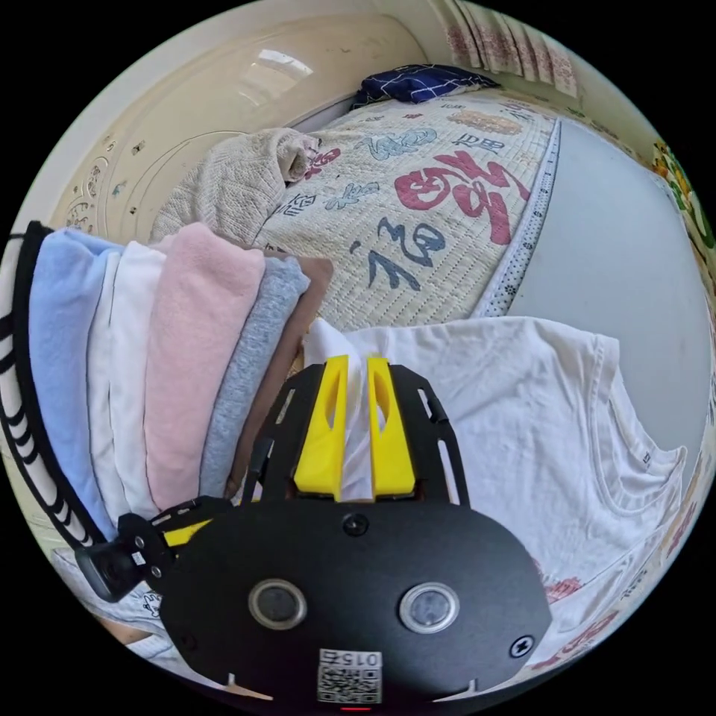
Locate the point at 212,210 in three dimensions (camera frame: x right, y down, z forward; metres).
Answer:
(-0.328, -0.343, 0.328)

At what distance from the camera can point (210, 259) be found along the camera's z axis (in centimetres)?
14.3

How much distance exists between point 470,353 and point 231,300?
229 mm

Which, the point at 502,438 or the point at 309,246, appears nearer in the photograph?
the point at 502,438

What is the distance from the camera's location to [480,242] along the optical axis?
209mm

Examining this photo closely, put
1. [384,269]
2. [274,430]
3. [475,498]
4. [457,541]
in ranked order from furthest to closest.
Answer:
[384,269] > [475,498] > [274,430] > [457,541]

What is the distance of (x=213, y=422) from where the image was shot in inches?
7.77

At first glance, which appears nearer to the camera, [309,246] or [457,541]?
[457,541]

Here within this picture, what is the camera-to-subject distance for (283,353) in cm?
25.5

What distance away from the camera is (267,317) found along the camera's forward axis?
0.661 ft

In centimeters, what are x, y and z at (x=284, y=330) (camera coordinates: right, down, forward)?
(-9.2, -4.0, 24.8)

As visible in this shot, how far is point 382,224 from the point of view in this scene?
10.30 inches

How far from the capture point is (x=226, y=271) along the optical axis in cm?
15.7

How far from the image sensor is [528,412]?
0.144 metres

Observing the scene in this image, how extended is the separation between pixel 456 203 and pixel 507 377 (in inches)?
9.72

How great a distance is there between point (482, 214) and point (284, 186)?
413 millimetres

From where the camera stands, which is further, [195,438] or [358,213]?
[358,213]

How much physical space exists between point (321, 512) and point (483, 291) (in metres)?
0.245

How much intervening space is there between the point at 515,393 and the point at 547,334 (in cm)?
6.7

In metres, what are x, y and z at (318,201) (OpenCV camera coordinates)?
(-0.075, -0.304, 0.324)

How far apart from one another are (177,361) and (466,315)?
287 millimetres

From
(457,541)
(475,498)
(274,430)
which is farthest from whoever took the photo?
(475,498)

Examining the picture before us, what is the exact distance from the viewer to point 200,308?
5.96 inches
